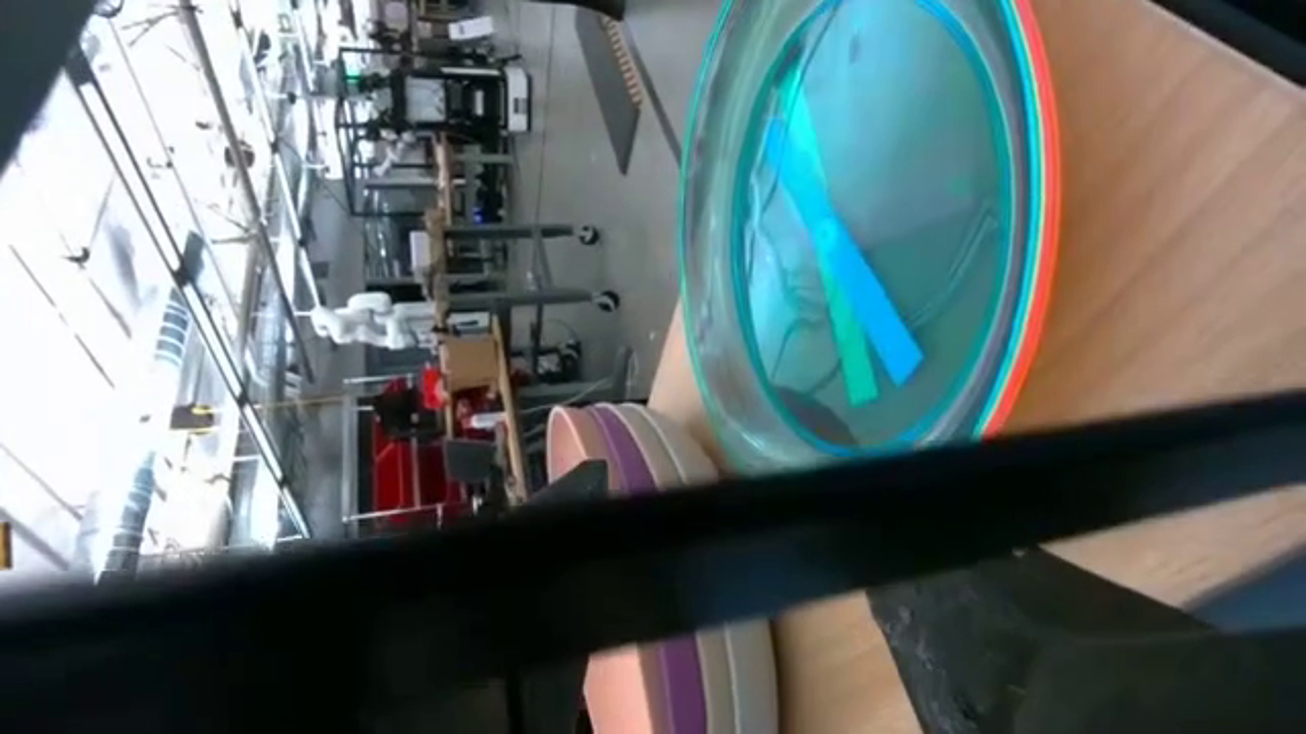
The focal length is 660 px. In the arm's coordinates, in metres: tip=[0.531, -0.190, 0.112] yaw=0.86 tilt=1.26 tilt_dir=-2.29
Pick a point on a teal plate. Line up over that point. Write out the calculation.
Teal plate: at (858, 225)
Spot straight below the gripper: (1047, 427)
Offset right in the image ≈ -0.066 m
Offset up in the image ≈ 0.030 m
Image right, in the arm's axes = (cos(yaw), sin(yaw)) = (cos(0.86), sin(0.86)) = (0.652, 0.758)
Image up, in the arm's axes = (-sin(yaw), cos(yaw)) = (-0.758, 0.652)
Move = offset right × image right + offset up × image up = -0.066 × (0.652, 0.758) + 0.030 × (-0.758, 0.652) = (-0.066, -0.030) m
Goal = tip + move = (0.531, -0.190) + (-0.066, -0.030) = (0.465, -0.220) m
Distance to move = √((-0.066)² + (-0.030)²) = 0.072 m
Lined up before moving (within 0.02 m)? 0.072 ≥ 0.02, so no
